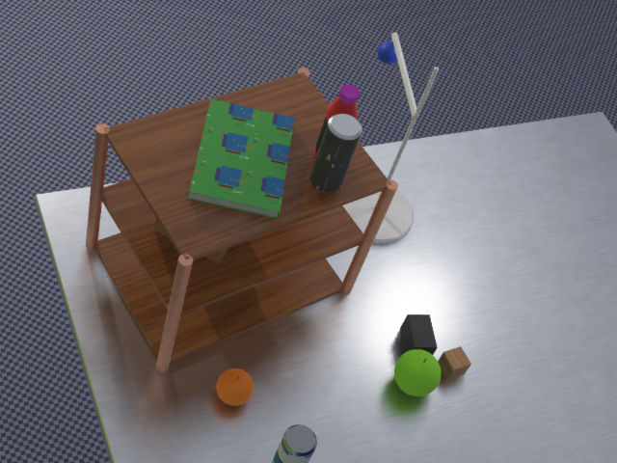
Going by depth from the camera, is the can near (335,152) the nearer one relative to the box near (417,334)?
yes
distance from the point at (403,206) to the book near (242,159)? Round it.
0.5 m
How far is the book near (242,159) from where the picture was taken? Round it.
1.6 m
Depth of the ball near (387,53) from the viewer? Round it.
1.9 m
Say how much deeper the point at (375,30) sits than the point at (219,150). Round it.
1.8 m
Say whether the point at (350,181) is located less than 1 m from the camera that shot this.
no
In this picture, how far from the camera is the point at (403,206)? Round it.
2.1 m
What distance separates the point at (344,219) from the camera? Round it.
1.8 m
